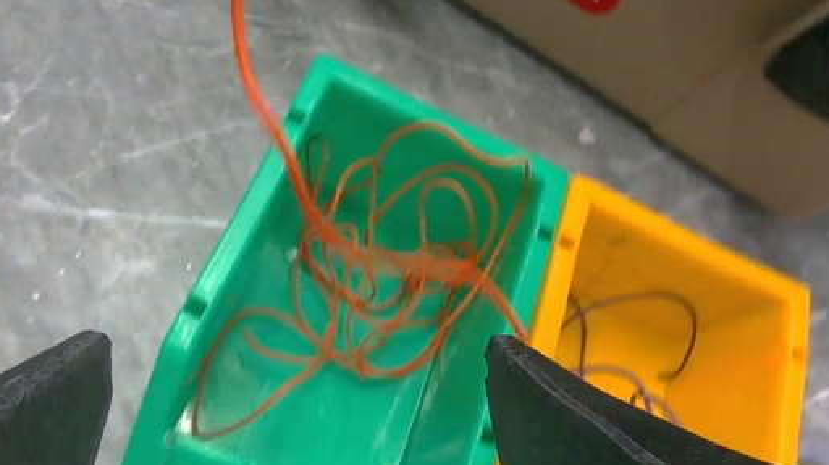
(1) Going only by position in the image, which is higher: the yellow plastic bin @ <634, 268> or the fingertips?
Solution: the yellow plastic bin @ <634, 268>
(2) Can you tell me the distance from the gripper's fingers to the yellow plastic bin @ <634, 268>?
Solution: approx. 8.9 in
